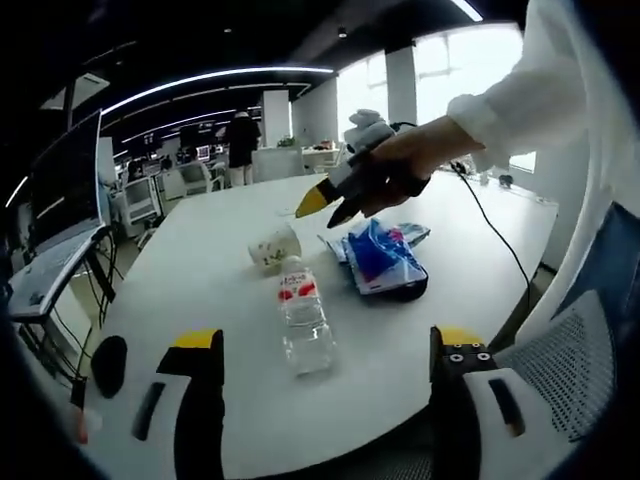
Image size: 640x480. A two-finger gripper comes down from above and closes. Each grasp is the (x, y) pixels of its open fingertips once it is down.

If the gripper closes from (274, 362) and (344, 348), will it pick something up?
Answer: No

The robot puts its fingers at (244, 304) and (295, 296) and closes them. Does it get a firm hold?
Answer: No

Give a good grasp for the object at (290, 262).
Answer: [[272, 307], [326, 297]]

